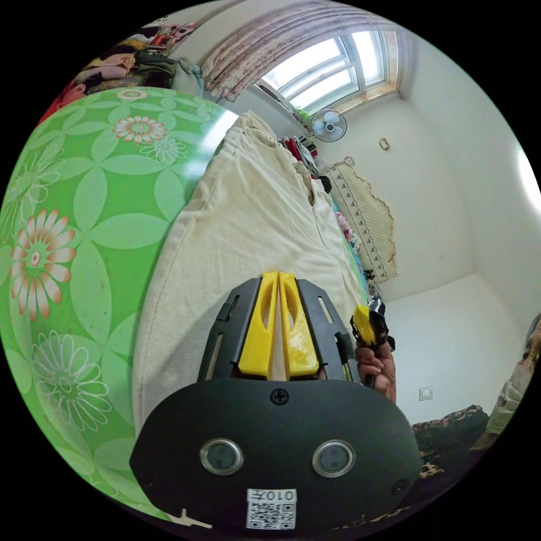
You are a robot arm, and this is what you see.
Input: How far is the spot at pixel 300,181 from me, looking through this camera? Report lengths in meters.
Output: 0.385 meters.
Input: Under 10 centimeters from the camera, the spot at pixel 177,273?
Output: No.
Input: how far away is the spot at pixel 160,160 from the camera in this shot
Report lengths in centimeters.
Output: 13.2 centimeters.
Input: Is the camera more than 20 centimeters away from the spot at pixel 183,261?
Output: No.
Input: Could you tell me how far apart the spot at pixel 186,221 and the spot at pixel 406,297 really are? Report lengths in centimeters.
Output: 411.6 centimeters.
